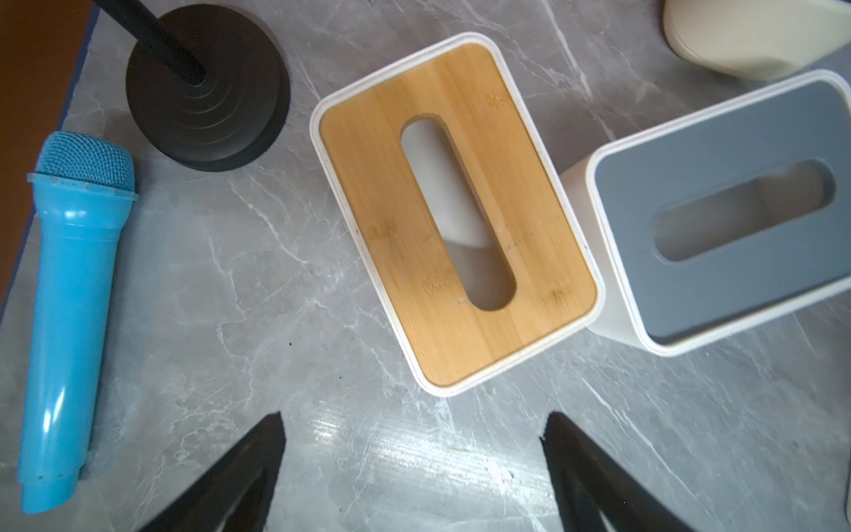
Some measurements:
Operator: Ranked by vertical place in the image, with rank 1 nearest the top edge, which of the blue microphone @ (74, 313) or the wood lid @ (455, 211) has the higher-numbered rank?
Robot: The blue microphone
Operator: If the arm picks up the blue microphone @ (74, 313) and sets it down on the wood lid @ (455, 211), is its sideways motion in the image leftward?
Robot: No
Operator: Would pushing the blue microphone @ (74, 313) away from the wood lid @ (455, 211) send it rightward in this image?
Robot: No
